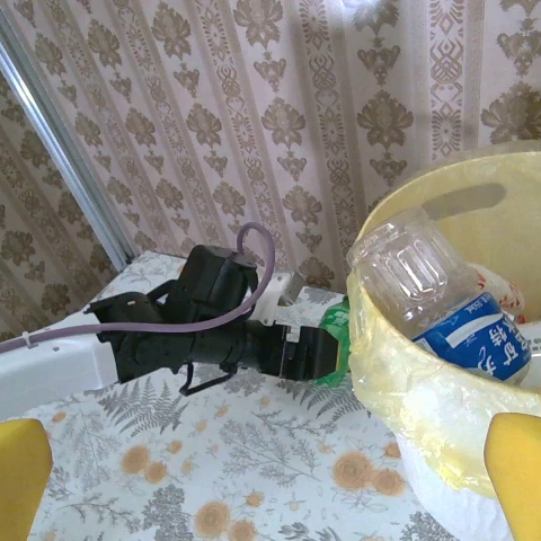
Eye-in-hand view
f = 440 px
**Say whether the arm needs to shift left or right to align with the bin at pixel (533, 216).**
Right for the bin at pixel (533, 216).

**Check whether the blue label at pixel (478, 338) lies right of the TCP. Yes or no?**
yes

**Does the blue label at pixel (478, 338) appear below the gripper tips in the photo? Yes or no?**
No.

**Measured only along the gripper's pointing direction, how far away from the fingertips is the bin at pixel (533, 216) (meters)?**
It's 0.329 meters.

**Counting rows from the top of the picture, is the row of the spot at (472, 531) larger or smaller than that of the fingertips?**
The row number is larger for the spot at (472, 531).

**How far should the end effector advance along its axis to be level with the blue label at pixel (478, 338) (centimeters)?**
Something like 14.6 centimeters.

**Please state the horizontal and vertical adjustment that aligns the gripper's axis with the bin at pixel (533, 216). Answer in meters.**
It's 0.261 meters right and 0.059 meters down in the gripper's frame.

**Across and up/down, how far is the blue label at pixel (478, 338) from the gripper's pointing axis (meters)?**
Move 0.127 meters right and 0.074 meters down.

